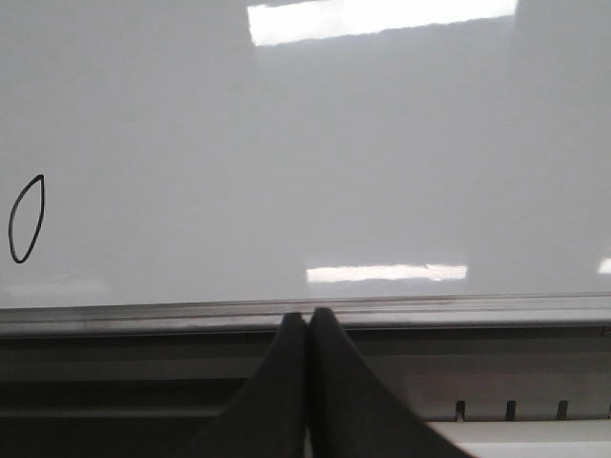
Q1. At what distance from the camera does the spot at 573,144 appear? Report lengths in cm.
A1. 31.3 cm.

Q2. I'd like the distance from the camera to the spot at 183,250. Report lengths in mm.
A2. 340 mm.

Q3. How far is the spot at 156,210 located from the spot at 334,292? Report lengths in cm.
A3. 14.5 cm.

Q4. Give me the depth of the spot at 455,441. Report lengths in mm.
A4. 389 mm.

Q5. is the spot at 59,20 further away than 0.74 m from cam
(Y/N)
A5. N.

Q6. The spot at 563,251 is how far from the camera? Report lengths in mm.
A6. 307 mm.

